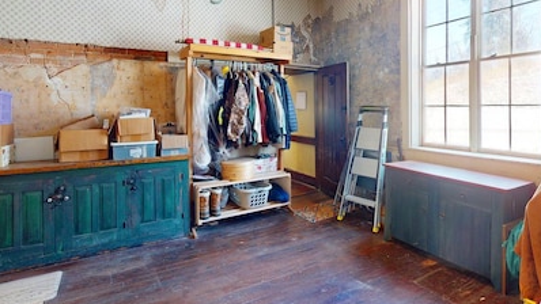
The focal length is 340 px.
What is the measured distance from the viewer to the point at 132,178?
11.0 feet

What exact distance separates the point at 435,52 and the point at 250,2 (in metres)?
2.43

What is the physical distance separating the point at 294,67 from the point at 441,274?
332 cm

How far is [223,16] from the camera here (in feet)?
13.9

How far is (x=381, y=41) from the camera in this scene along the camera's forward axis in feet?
12.8

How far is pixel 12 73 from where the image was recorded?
334cm

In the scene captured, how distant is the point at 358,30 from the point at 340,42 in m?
0.35

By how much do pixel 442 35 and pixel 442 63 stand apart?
0.96 feet

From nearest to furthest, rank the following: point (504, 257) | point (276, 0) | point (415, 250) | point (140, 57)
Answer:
point (504, 257) → point (415, 250) → point (140, 57) → point (276, 0)

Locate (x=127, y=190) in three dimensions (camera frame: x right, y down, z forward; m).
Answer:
(-1.35, 0.36, 3.33)

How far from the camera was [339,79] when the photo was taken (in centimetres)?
459

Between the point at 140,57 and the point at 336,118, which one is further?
the point at 336,118

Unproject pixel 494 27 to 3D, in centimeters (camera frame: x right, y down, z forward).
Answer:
(207, -115, 290)

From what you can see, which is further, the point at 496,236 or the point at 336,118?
the point at 336,118

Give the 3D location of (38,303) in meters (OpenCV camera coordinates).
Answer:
(-1.57, 1.03, 2.48)

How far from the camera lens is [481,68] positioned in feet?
9.91

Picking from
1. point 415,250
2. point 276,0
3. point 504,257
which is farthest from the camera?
point 276,0

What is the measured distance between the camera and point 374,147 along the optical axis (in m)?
3.86

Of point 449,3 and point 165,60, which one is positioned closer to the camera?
point 449,3

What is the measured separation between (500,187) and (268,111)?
2.46 meters

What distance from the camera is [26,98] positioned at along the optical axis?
340 cm

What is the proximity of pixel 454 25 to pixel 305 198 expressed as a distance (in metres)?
2.94

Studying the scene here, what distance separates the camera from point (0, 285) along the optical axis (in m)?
2.76
